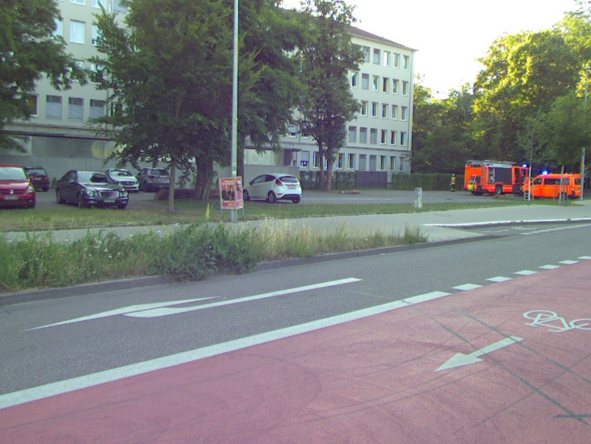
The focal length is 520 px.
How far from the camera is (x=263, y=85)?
2354 cm

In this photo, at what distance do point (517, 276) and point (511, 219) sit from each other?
12139 millimetres

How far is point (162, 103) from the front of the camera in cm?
1858

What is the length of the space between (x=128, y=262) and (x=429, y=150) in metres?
59.7

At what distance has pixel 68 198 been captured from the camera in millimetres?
20290

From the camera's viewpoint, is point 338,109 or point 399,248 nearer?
point 399,248

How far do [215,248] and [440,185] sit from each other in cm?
5273

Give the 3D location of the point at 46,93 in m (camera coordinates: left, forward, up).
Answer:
(20.80, 41.48, 10.30)

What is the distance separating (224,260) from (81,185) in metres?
12.8

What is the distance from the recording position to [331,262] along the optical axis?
9811mm

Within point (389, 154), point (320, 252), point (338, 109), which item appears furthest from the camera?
point (389, 154)

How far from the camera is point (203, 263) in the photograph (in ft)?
27.2

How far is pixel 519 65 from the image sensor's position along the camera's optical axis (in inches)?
2389

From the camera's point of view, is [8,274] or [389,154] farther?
[389,154]

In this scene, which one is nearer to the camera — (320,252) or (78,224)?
(320,252)

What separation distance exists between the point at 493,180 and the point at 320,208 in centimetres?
3256

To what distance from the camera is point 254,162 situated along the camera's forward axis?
43547 millimetres

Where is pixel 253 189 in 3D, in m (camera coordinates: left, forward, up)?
(2.17, 26.82, 1.66)

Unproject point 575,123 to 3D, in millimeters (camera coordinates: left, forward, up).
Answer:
(-15751, 29560, 5353)

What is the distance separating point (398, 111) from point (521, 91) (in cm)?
1567

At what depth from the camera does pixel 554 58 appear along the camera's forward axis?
56.0 metres

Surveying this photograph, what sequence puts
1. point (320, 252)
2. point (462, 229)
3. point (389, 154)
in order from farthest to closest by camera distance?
point (389, 154) → point (462, 229) → point (320, 252)

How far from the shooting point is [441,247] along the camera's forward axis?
12.2 metres
